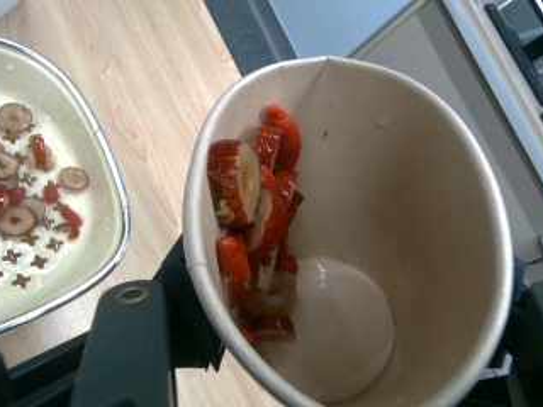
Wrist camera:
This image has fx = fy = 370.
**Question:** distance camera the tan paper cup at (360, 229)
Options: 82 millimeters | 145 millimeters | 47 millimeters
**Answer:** 145 millimeters

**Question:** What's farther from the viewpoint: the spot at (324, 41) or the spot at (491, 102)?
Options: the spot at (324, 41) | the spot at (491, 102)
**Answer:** the spot at (324, 41)

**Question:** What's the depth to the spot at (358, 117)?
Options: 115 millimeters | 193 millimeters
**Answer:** 115 millimeters

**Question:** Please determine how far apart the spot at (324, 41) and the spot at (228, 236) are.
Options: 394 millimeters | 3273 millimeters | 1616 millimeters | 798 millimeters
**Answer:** 1616 millimeters

